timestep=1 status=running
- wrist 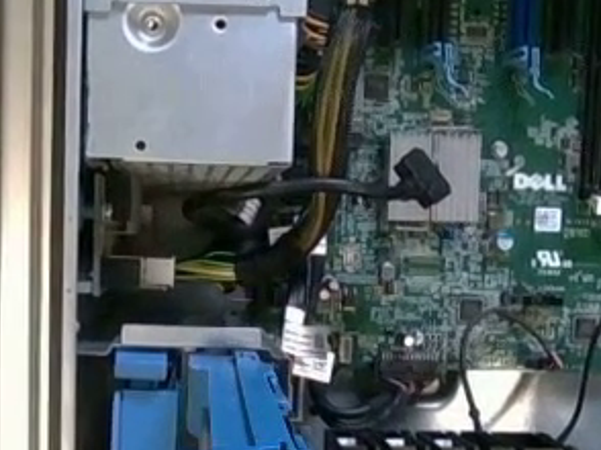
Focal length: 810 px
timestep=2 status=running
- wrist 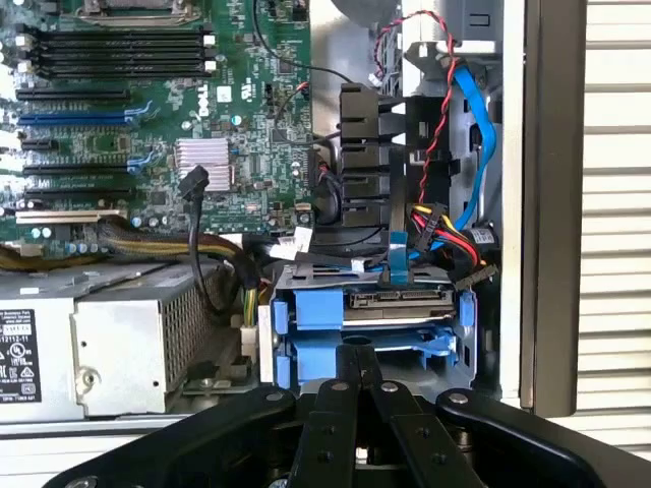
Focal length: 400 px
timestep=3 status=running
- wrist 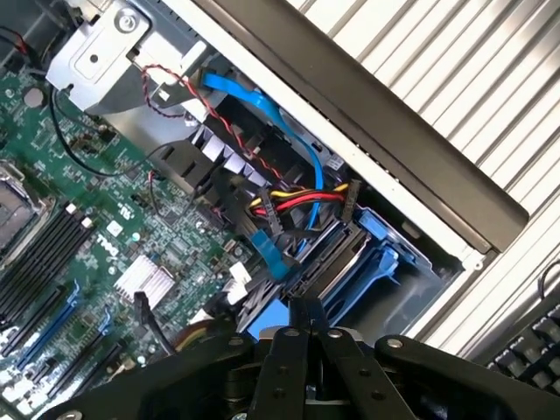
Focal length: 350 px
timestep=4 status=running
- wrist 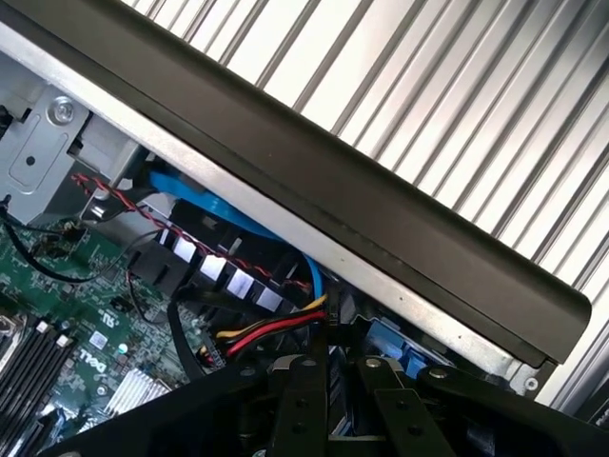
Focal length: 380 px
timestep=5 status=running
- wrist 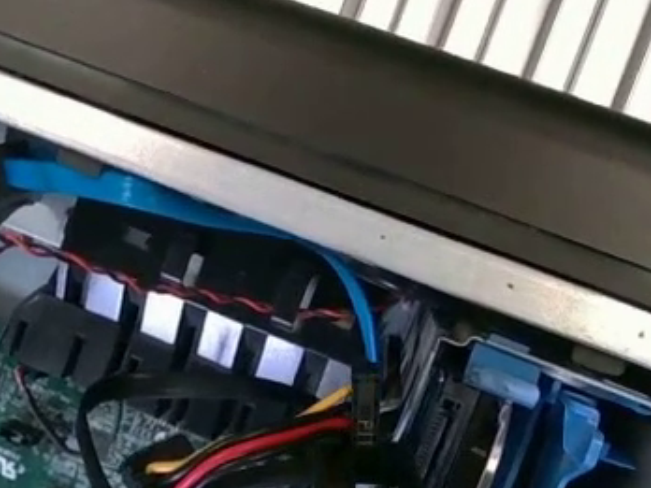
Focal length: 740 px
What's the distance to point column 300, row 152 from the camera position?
15.9 cm.
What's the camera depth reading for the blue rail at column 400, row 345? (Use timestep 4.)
16.5 cm.
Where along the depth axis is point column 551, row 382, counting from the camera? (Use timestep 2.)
21.8 cm.
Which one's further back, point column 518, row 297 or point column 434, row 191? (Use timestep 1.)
Point column 518, row 297.
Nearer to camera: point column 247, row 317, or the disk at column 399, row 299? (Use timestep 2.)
The disk at column 399, row 299.
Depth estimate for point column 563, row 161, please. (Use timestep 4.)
31.6 cm.
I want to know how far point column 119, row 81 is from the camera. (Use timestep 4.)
16.1 cm.
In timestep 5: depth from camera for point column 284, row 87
15.8 cm.
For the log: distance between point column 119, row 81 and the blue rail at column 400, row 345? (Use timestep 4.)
16.8 cm.
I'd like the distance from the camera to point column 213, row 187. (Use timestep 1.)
31.9 cm.
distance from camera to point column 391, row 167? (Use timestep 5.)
15.5 cm.
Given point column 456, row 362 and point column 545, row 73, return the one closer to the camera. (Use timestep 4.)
Point column 456, row 362.
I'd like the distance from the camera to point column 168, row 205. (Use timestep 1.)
37.6 cm.
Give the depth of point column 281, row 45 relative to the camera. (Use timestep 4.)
33.2 cm.
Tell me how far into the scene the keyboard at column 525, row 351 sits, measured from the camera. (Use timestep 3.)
32.3 cm.
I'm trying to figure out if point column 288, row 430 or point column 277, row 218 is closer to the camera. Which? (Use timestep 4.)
Point column 288, row 430.
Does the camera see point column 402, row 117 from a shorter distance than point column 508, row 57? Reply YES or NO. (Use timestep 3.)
YES.
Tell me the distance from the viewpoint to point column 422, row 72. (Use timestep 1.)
40.9 cm.
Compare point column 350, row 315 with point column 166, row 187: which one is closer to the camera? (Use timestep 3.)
Point column 350, row 315.
